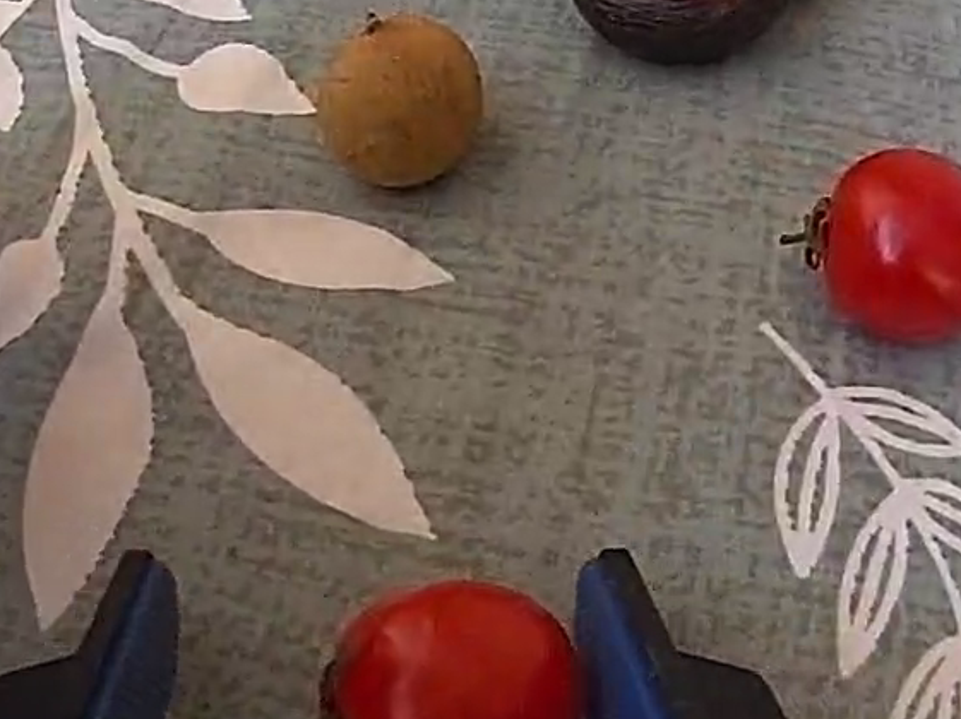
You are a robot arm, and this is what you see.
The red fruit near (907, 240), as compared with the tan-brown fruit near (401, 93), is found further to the right in the image.
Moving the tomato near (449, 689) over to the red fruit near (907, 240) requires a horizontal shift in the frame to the right.
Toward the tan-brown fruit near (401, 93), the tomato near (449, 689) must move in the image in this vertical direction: up.
